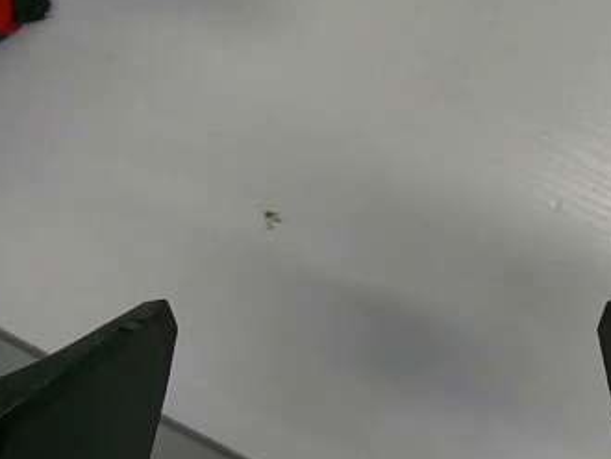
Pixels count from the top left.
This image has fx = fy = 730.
**Which one is closer up, pixel (406, 302) or pixel (28, 150)? Tell me briefly.**
Pixel (406, 302) is in front.

**Okay, pixel (565, 58) versus pixel (269, 424): which one's closer to the camera? Tell me briefly.**
Looks like pixel (565, 58).

**how far away is pixel (317, 167) from the camera in this shot
Tell me briefly.**
Close to 14.0 in.

**Pixel (317, 167) from pixel (117, 200), distance? Tell me briefly.**
Somewhere around 4.4 in.

**Tell me the distance from the viewpoint to pixel (482, 228). Tell me briefly.**
That's 12.9 in.

**Quick check: how far is pixel (482, 228) from pixel (406, 302)? Tell me briefly.**
Roughly 2.0 in.

**Estimate the distance that separates pixel (28, 150) and pixel (269, 424). Tell me briefly.**
My estimate is 7.9 in.

